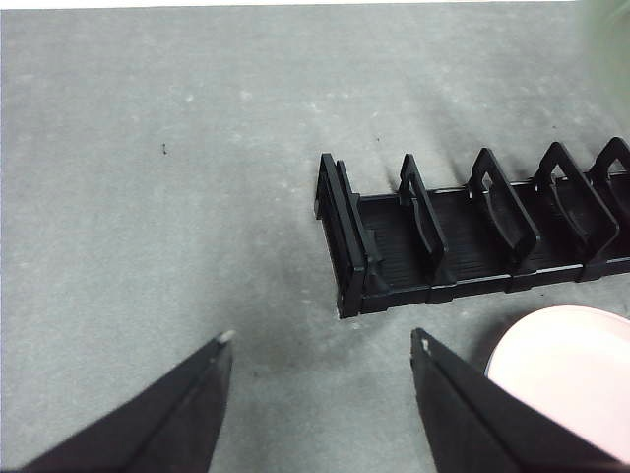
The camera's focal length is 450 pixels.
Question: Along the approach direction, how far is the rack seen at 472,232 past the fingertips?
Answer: 30.6cm

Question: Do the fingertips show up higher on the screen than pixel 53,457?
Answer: yes

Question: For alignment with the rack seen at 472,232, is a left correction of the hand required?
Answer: no

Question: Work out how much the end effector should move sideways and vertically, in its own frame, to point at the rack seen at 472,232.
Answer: right by 14.6cm, then down by 7.7cm

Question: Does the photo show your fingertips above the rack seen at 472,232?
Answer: no

